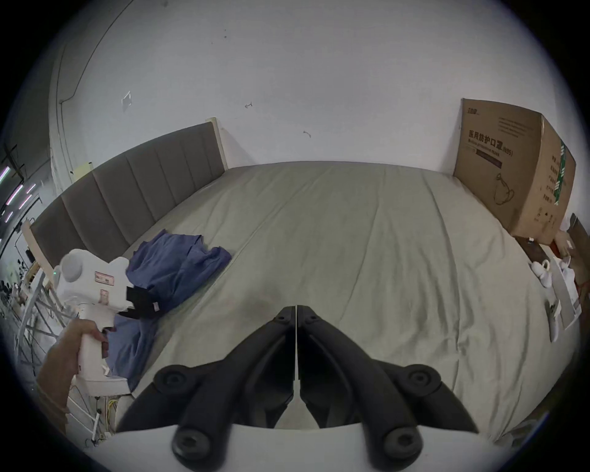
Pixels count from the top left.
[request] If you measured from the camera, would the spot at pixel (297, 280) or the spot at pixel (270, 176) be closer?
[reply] The nearer one is the spot at pixel (297, 280).
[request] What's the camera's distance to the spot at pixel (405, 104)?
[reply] About 0.612 m from the camera.
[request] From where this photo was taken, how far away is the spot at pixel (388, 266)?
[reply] About 0.315 m from the camera.
